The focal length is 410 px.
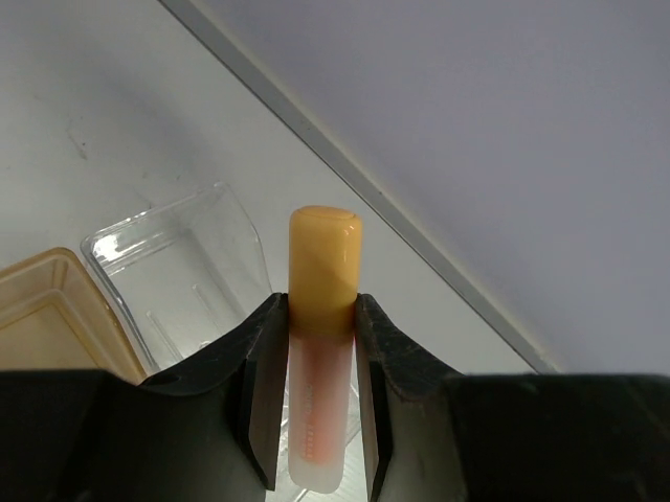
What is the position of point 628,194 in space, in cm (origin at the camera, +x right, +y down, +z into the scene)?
(22.1, -4.8, 30.8)

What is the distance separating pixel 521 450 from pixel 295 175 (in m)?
0.326

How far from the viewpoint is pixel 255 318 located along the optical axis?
0.115 metres

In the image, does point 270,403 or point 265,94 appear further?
point 265,94

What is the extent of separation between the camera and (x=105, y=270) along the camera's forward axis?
0.238 metres

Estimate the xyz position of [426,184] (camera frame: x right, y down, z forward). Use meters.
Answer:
(0.084, -0.069, 0.388)

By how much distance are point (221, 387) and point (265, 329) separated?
0.040 m

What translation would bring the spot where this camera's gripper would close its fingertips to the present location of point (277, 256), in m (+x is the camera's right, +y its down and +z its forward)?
(-0.039, -0.016, 0.159)

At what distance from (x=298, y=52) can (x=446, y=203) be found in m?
0.190

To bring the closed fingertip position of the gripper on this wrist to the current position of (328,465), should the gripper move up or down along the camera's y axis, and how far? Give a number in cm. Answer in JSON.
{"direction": "down", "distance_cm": 6.5}

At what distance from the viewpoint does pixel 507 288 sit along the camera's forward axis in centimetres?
44.1

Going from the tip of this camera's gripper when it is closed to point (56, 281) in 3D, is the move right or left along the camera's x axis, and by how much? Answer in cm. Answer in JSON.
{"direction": "left", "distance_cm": 13.7}

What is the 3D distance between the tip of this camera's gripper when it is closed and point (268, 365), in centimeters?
5.3

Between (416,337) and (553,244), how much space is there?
15.3 cm

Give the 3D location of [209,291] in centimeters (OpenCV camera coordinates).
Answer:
(-8.5, 2.3, 27.1)

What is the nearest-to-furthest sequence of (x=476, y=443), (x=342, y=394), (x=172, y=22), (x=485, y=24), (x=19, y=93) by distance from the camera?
(x=476, y=443) → (x=342, y=394) → (x=19, y=93) → (x=485, y=24) → (x=172, y=22)

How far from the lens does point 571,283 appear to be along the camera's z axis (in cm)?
39.9

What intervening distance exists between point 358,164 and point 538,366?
0.315 m

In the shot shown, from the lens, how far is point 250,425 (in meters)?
0.079

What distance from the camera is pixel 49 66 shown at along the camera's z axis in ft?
0.826

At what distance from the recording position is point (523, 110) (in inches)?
11.71

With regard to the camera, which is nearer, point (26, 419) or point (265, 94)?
point (26, 419)

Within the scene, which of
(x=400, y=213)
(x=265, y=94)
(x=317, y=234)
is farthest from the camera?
(x=400, y=213)

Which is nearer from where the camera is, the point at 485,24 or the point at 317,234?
the point at 317,234

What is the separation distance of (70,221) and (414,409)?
0.829ft

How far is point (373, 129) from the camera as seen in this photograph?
1.204 feet

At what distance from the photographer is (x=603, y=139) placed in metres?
0.287
